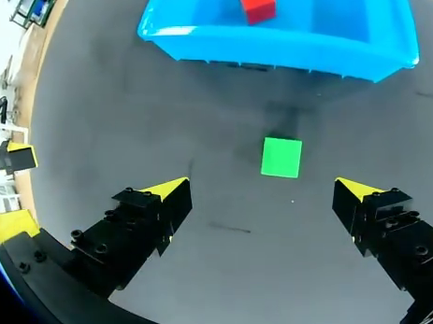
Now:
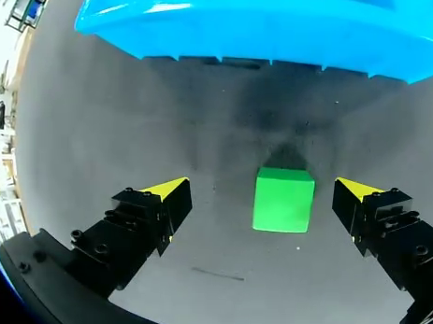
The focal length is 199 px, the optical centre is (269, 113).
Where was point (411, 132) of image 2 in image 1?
[377, 118]
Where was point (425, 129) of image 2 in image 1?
[390, 117]
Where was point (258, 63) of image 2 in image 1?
[266, 68]
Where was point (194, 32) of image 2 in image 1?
[227, 46]
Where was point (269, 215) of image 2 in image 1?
[271, 164]
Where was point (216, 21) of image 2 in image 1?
[243, 42]
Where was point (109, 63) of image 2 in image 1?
[148, 62]
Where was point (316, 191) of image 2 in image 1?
[304, 156]
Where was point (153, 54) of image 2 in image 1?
[190, 58]
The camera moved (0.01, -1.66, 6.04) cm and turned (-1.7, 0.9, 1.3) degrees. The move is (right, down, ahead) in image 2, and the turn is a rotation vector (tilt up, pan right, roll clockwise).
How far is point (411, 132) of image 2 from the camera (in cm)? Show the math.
Match in image 1: (377, 118)
Lens distortion: too large to triangulate
Depth by eye ≈ 12.0 cm
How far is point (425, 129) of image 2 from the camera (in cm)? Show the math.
Match in image 1: (390, 117)
Lens distortion: too large to triangulate
Depth by eye ≈ 11.9 cm
